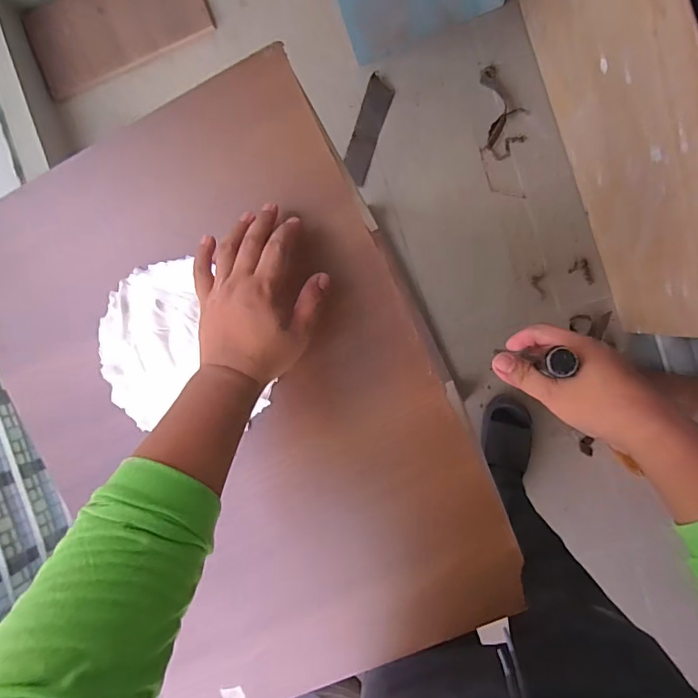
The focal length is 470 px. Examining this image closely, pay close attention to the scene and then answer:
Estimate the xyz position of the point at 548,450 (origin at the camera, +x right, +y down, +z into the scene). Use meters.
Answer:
(0.475, 0.239, 1.101)

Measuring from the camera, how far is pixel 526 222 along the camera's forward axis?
105.1cm

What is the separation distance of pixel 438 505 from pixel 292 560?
0.18 m

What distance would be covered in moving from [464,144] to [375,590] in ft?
3.09

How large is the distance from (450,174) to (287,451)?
32.61 inches

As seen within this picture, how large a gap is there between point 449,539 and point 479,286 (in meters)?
0.73

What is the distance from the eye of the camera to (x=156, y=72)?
1129 millimetres

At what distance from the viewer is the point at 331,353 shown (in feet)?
1.54

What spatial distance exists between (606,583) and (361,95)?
4.020 feet

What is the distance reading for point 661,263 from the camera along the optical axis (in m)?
0.82

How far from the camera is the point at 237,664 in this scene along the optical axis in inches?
20.74

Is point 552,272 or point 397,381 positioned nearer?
point 397,381

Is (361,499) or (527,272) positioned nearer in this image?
(361,499)

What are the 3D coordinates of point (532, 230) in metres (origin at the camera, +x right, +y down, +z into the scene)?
(0.419, -0.271, 1.050)

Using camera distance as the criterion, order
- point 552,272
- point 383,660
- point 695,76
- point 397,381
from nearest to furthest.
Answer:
1. point 397,381
2. point 383,660
3. point 695,76
4. point 552,272

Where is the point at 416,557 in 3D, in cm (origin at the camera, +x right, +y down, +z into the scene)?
(7.1, 21.5, 48.9)

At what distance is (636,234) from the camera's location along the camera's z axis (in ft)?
2.84

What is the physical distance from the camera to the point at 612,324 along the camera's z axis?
1028 mm

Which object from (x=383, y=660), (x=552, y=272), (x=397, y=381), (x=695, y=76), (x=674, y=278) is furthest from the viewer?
(x=552, y=272)

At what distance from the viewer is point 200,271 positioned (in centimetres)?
42.9

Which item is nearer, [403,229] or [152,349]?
[152,349]

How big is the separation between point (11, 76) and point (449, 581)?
1.35 metres

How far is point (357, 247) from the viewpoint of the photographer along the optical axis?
0.46 metres
